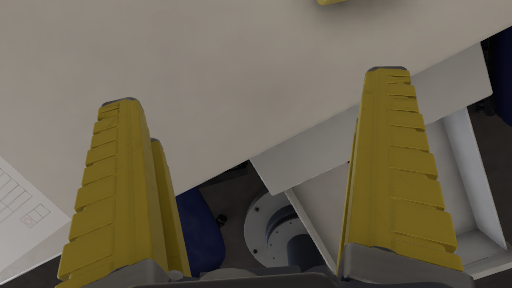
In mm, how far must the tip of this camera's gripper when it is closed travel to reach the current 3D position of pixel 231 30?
162

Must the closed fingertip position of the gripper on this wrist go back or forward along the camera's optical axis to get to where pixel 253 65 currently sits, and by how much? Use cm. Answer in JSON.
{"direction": "forward", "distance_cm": 13.1}

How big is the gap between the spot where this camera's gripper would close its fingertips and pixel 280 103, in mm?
151

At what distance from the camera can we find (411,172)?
0.07 m

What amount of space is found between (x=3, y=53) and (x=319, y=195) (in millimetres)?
582

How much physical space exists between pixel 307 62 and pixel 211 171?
0.18 meters

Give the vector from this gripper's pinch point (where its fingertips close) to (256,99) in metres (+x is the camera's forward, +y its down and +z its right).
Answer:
(0.144, -0.035, 0.002)

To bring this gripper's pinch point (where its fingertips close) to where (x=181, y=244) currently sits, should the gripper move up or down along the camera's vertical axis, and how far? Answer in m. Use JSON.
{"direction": "down", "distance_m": 0.061}

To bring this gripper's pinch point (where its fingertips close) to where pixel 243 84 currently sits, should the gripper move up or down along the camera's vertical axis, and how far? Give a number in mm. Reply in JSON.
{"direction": "up", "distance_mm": 52}

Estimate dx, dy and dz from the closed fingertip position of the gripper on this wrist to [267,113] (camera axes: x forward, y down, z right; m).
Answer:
(0.149, -0.019, 0.016)

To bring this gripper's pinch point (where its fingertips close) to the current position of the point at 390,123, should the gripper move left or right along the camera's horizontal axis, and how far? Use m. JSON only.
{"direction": "right", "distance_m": 0.052}

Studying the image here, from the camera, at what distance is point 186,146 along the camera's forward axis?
0.31 meters

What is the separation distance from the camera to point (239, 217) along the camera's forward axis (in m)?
1.19

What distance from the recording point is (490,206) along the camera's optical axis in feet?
1.62

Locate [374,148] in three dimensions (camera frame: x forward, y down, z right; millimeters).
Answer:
(82, 2, 40)

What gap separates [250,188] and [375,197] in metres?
1.08

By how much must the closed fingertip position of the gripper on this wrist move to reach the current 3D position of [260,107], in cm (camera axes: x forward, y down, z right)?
(14.7, -2.6, 0.7)

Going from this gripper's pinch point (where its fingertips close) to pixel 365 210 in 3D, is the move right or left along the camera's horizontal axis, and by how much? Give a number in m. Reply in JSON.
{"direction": "right", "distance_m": 0.032}

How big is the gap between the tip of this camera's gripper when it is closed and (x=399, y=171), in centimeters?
8.9

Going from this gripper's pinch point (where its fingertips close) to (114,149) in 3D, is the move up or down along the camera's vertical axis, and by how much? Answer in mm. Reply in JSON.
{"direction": "down", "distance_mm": 20}
